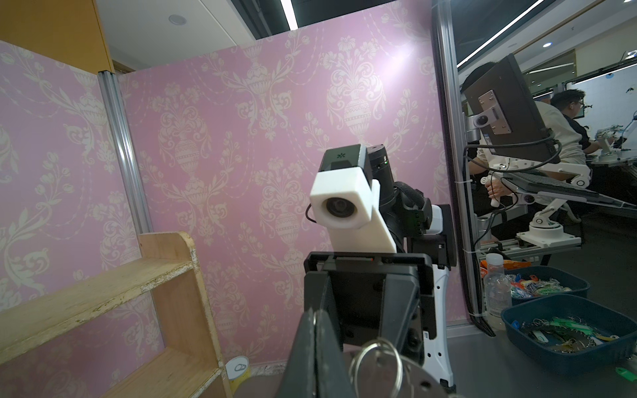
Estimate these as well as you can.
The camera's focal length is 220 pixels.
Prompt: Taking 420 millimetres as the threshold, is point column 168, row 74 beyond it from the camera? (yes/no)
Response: Yes.

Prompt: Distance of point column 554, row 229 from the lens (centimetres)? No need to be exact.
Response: 98

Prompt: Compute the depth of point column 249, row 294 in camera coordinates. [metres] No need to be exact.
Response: 0.76

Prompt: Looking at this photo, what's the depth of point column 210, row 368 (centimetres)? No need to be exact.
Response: 45

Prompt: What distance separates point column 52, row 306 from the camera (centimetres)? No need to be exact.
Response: 34

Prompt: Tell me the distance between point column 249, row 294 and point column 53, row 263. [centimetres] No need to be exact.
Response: 48

